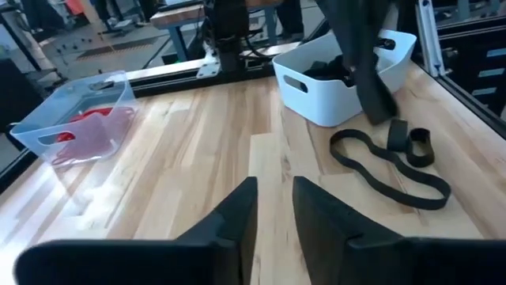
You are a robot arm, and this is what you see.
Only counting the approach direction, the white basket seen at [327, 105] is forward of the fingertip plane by 0.26 m.
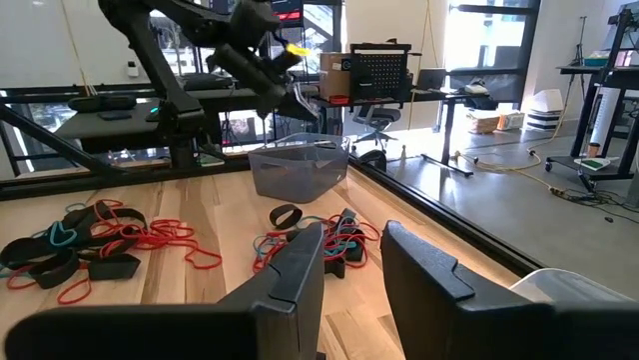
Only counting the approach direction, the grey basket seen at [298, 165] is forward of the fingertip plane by 0.42 m.
